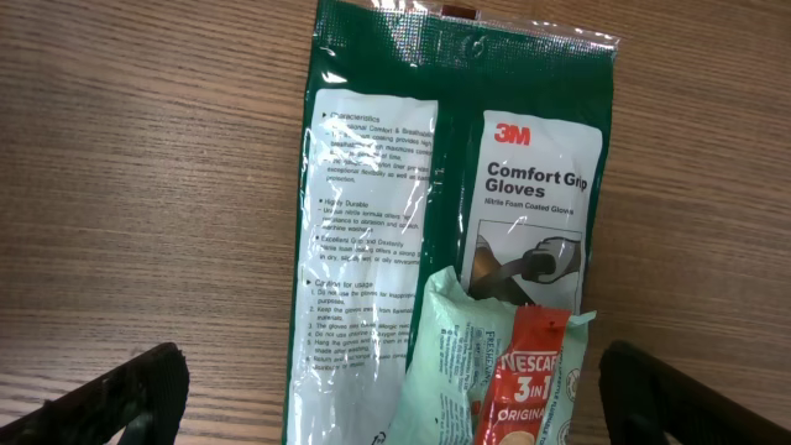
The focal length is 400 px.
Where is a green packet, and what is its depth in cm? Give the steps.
Pixel: (460, 97)
Opposite edges: (298, 217), (589, 243)
Size in pixels = √((589 − 298)² + (243 − 217)²) = 292 px
Real size ≈ 12.9 cm
Depth = focal length × real size ÷ size in pixels = 400 × 12.9 ÷ 292 = 17.7 cm
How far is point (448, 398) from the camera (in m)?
0.14
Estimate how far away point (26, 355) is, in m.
0.17
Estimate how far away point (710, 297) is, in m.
0.21
